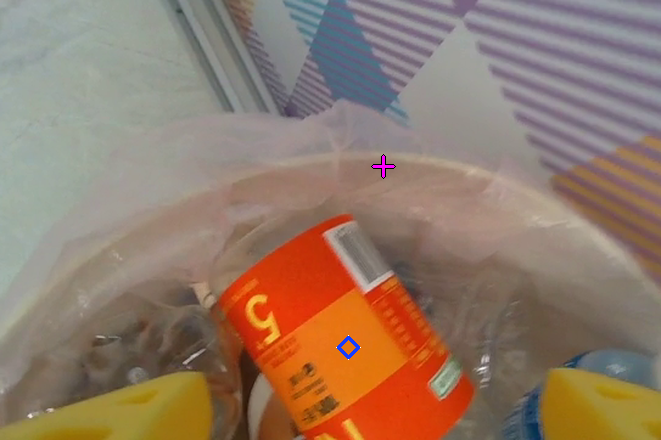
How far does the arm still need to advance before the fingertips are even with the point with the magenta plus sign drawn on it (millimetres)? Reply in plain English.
That'd be 73 millimetres.
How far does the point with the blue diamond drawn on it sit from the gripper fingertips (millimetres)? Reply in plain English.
About 52 millimetres from the point with the blue diamond drawn on it.
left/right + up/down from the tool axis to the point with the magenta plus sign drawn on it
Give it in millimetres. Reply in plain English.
Move 4 millimetres to the right and 20 millimetres up.
